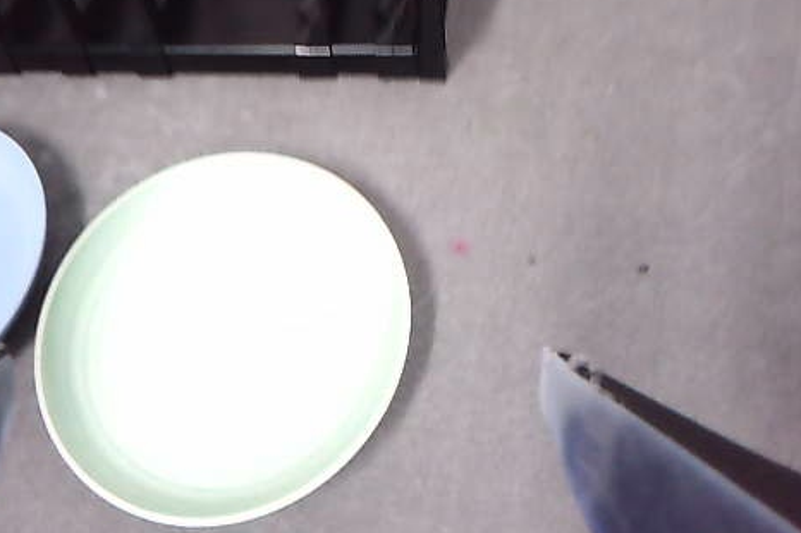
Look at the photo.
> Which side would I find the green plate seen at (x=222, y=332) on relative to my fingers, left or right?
It's left for the green plate seen at (x=222, y=332).
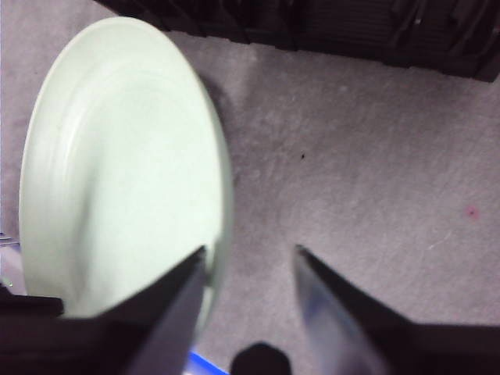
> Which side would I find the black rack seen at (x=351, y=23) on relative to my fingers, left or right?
It's right for the black rack seen at (x=351, y=23).
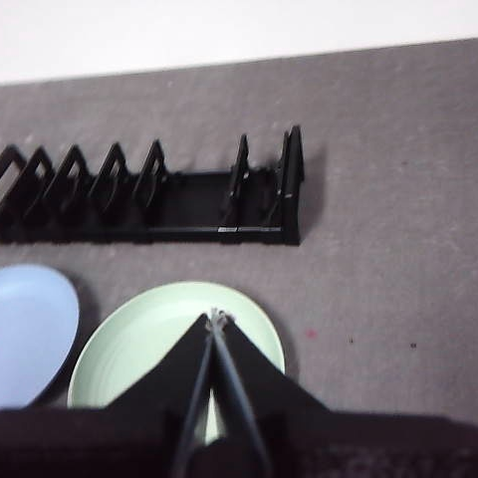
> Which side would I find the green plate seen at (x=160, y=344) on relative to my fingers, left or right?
It's left for the green plate seen at (x=160, y=344).
